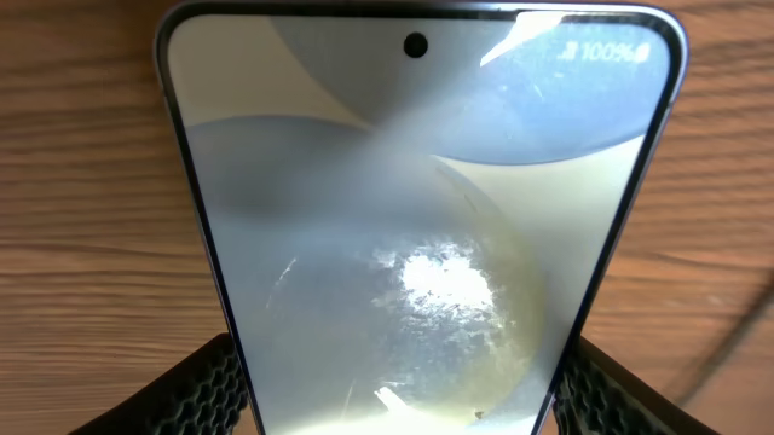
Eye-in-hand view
wrist-cam fingertip alignment to the phone seen at (417,139)	Right by 6 mm; up by 57 mm
